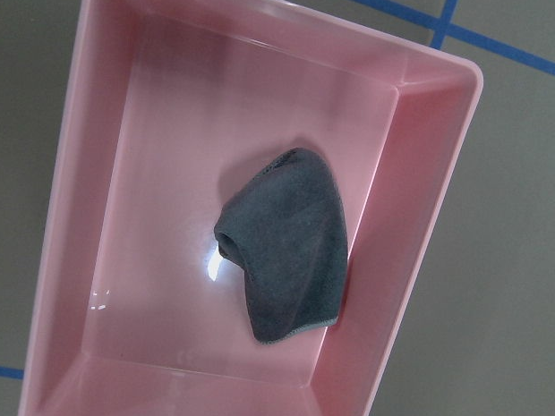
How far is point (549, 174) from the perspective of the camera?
40.3cm

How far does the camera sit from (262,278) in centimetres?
32.9

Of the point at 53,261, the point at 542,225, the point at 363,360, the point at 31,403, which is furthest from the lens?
the point at 542,225

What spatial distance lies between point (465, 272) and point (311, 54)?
0.857 feet

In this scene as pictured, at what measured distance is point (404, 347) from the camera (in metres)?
0.43

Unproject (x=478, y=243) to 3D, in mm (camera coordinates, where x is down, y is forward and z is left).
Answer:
(36, 410, -199)

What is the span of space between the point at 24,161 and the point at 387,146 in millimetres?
306

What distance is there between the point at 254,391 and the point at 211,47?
0.31 metres

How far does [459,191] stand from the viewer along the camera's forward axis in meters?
0.40

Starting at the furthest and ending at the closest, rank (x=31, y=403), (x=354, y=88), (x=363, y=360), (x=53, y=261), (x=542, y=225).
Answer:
(x=542, y=225)
(x=354, y=88)
(x=363, y=360)
(x=31, y=403)
(x=53, y=261)

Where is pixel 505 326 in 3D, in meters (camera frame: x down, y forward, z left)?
(0.126, 0.437, -0.241)

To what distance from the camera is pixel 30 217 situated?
346 mm

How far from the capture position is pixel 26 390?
27.4cm

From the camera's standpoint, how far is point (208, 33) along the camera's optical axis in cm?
32.9

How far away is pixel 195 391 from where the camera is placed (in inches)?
14.90

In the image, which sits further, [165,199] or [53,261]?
[165,199]

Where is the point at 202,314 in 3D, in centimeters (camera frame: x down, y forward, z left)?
(9.9, 38.4, 6.9)

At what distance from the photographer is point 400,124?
356 mm

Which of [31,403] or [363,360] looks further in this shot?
[363,360]

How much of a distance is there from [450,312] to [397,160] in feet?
0.60

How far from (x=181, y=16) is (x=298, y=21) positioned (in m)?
0.11

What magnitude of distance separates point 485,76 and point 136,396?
0.42 m
